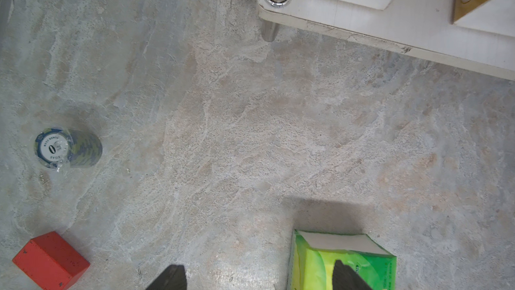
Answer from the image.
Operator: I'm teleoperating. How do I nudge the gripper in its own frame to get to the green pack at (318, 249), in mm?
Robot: Go 57 millimetres right, 94 millimetres down and 89 millimetres forward.
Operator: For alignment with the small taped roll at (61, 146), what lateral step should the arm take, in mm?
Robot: I'd say 197 millimetres left.
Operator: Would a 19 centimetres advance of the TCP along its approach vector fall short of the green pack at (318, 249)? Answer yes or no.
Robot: no
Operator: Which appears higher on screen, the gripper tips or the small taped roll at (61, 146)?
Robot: The small taped roll at (61, 146) is higher in the image.
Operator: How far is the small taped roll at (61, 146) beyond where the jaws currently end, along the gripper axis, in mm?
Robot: Still 133 millimetres.
